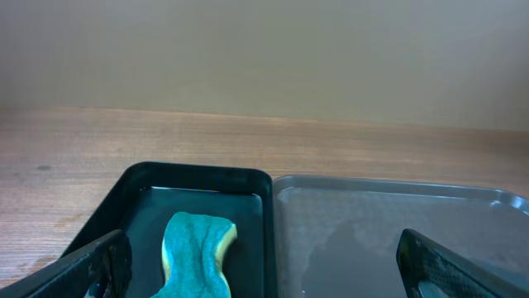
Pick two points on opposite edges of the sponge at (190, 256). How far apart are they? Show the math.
Physical size ≈ 5.6 cm
Endpoints: (162, 254), (222, 260)
Size in the image = √((222 − 162)² + (260 − 254)²) = 60 px
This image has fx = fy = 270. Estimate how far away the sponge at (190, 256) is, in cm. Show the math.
Distance = focal length × physical size / size in the image = 270 × 5.6 / 60 = 25.2 cm
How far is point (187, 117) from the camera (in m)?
0.574
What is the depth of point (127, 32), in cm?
50.2
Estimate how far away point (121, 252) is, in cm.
9.0
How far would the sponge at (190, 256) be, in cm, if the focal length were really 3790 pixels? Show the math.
Distance = focal length × physical size / size in the image = 3790 × 5.6 / 60 = 353.7 cm
